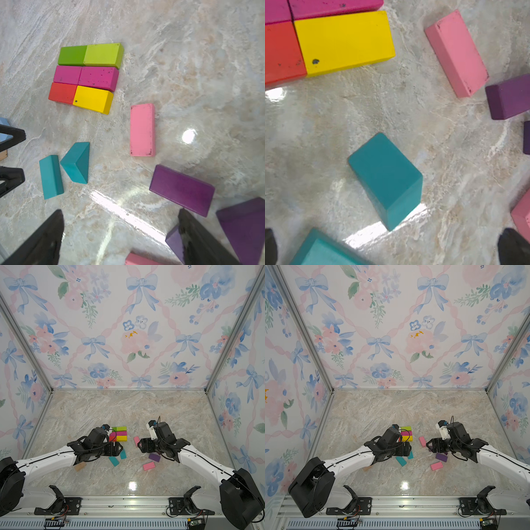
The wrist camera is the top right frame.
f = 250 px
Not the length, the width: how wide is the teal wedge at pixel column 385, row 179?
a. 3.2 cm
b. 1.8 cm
a
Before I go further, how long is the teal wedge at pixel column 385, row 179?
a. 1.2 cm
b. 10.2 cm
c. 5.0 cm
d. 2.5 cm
c
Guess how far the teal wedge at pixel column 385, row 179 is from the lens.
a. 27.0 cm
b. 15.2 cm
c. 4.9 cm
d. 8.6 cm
b
